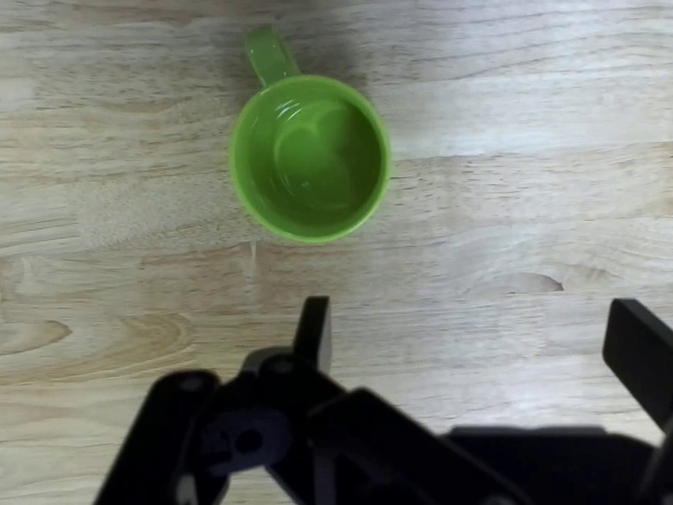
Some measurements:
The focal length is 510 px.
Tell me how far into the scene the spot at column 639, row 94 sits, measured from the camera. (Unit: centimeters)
Approx. 33.3 cm.
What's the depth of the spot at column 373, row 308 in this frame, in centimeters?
Approx. 38.3 cm.
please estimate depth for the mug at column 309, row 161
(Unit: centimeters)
Approx. 36.2 cm.
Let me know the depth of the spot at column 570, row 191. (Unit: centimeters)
Approx. 35.1 cm.
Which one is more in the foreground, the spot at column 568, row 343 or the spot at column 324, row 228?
The spot at column 324, row 228.
